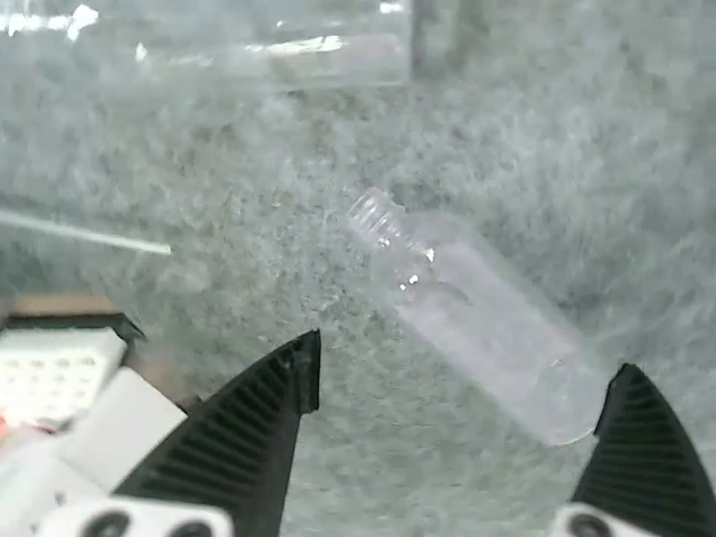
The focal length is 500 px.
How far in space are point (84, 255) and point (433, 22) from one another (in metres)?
0.15

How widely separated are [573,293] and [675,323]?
0.04 meters

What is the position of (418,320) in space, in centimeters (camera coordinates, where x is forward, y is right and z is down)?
(20.4, 2.0, 2.1)

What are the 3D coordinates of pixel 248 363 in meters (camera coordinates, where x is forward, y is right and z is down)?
(0.214, -0.051, 0.040)

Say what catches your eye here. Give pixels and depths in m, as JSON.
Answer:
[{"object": "capless bottle", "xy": [481, 318], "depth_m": 0.203}]

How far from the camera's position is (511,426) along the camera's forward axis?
0.23m

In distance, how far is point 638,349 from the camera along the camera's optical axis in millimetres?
209

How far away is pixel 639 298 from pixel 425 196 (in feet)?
0.31

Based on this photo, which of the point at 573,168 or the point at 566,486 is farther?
the point at 566,486

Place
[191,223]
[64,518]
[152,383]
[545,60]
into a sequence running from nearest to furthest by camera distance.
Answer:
[64,518], [545,60], [191,223], [152,383]

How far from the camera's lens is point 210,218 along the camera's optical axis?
187 mm

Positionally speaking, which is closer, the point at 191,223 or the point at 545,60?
the point at 545,60

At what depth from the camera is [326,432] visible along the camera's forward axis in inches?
8.96

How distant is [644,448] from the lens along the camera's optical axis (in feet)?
0.30

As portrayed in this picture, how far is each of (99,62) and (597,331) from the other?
208 mm

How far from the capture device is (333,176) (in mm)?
180

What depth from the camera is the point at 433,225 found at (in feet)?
0.61

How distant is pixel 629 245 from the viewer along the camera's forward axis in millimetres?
190
